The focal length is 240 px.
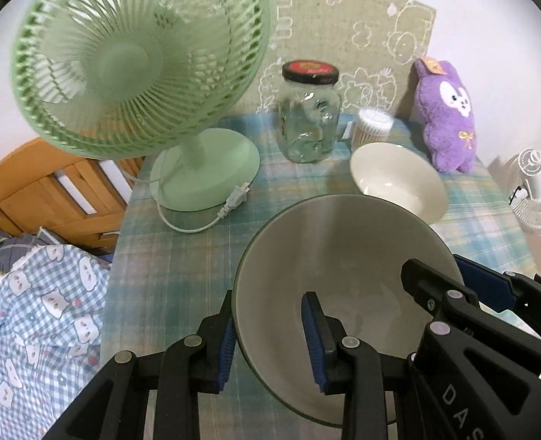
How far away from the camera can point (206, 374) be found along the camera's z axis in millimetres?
61

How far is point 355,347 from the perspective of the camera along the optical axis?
66 mm

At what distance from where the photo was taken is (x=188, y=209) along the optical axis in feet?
0.970

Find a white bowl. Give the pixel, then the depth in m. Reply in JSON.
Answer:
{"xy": [397, 183], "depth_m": 0.271}

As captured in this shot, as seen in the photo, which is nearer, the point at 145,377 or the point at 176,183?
the point at 145,377

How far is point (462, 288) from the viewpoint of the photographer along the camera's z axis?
7.2 centimetres

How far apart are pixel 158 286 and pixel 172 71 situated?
0.217 metres

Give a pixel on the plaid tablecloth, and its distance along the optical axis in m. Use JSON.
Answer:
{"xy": [191, 267], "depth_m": 0.251}

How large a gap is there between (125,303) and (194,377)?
225 mm

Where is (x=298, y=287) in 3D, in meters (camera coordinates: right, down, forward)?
(0.016, 0.039, 0.131)

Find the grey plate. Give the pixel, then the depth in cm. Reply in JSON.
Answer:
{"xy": [344, 259], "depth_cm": 14.0}

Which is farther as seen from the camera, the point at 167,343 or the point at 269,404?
the point at 167,343

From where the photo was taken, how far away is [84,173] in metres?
0.405

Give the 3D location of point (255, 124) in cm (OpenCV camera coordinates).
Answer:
(-2.6, -17.2, 39.9)

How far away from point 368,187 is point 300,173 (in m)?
0.103

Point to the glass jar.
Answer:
(310, 121)

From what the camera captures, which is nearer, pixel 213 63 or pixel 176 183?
pixel 213 63

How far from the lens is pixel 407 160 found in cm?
25.8

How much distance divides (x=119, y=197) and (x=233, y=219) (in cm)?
40.5

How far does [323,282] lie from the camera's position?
14.2cm

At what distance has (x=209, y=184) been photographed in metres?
0.300
